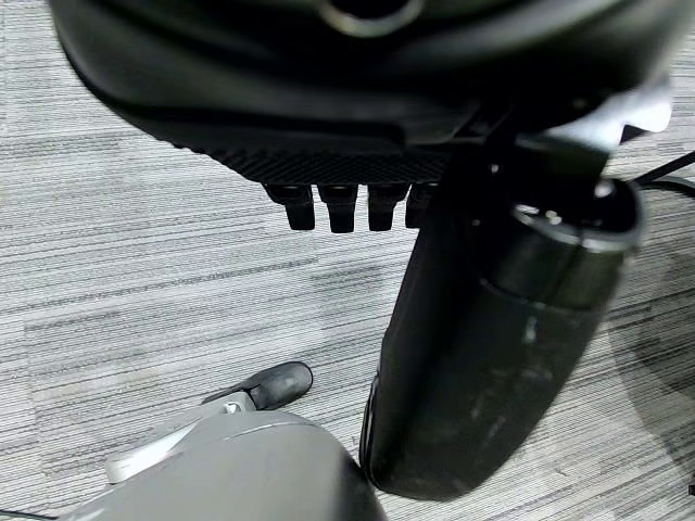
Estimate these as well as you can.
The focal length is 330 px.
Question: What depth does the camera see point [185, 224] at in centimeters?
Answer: 61.2 centimetres

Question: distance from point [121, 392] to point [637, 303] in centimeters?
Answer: 106.9 centimetres

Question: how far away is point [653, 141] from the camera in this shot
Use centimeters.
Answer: 87.1 centimetres

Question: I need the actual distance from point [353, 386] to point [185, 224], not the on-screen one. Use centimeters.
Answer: 43.4 centimetres

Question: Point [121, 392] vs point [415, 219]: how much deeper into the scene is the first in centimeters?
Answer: 41.8 centimetres

